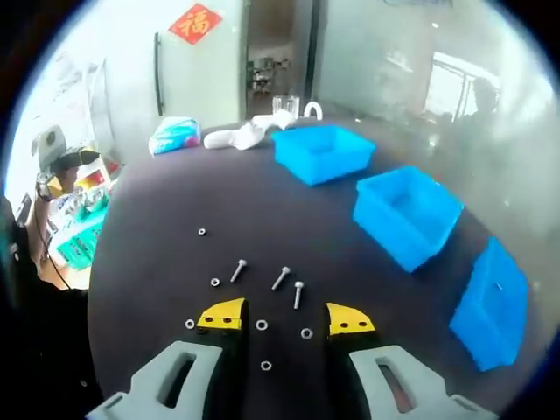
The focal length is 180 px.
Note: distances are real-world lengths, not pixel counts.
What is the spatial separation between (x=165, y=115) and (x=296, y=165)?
1.551 m

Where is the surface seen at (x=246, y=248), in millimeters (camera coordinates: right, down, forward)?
(-46, 34, 190)

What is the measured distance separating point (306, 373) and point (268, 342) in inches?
1.59

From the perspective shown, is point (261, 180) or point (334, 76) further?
point (334, 76)

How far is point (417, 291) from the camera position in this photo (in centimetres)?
15.5

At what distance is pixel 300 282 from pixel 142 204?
0.883 ft

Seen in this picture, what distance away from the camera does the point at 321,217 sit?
0.231 metres

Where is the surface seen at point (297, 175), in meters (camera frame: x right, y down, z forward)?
(0.011, -0.066, 0.299)

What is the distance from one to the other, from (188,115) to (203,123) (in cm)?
16.6

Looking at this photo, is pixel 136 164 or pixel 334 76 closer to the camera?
pixel 136 164

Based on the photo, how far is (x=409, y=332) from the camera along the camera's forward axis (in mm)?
123

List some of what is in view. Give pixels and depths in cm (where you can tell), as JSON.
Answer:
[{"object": "green basket", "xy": [76, 248]}, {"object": "dark table", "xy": [149, 262], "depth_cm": 16.0}]

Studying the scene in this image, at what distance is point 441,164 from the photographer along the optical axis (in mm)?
419

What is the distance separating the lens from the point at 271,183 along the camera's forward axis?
280mm

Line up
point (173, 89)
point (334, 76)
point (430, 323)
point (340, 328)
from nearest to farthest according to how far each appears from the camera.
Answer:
1. point (340, 328)
2. point (430, 323)
3. point (334, 76)
4. point (173, 89)

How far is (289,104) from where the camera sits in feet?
1.676

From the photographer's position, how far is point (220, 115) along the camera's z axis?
4.468ft

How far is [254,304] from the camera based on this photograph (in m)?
0.146
